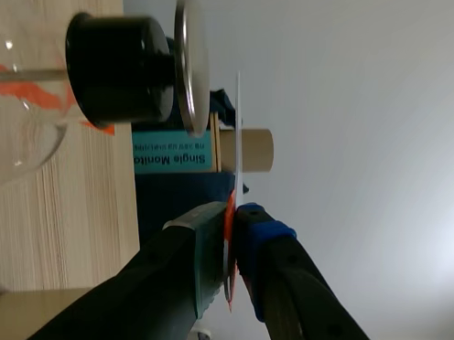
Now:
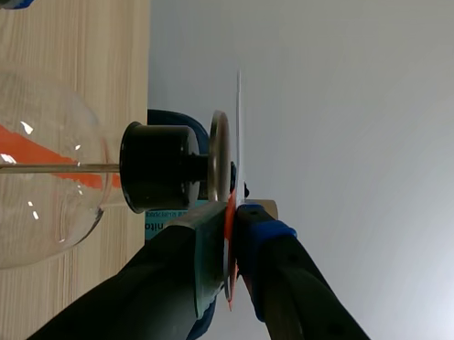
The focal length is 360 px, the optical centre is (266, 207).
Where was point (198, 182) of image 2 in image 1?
[170, 89]
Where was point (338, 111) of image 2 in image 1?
[336, 32]
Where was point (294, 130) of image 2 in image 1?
[289, 54]
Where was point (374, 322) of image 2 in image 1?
[371, 251]
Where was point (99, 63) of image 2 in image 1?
out of view
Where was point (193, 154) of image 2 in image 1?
[159, 51]
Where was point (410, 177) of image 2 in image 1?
[411, 104]
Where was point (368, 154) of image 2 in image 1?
[368, 80]
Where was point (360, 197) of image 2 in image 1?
[358, 127]
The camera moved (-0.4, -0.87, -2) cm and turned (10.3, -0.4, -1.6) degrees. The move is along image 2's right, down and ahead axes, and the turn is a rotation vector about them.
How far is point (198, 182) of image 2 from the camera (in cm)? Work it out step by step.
Match in image 1: (170, 89)
Lens distortion: small
With the camera's turn undone = (170, 89) rotated by (-10.3, 0.4, 1.6) degrees = (179, 155)
Parallax in y = 155 − 182 = -27 px
Pixels from centre = 155 − 207 = -52 px
Depth = (focal length × move down − pixels from centre × move ahead) ÷ parallax = (360 × (-0.87) − (-52) × (-2)) ÷ (-27) = (-313.2 − 104) ÷ (-27) = -417.2 ÷ (-27) = 15.5 cm
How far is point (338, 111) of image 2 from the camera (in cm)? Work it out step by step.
Match in image 1: (336, 32)
Lens distortion: small
With the camera's turn undone = (336, 32) rotated by (-10.3, 0.4, 1.6) degrees = (338, 108)
Parallax in y = 108 − 111 = -3 px, too small to triangulate
Estimated depth ≈ 103.3 cm
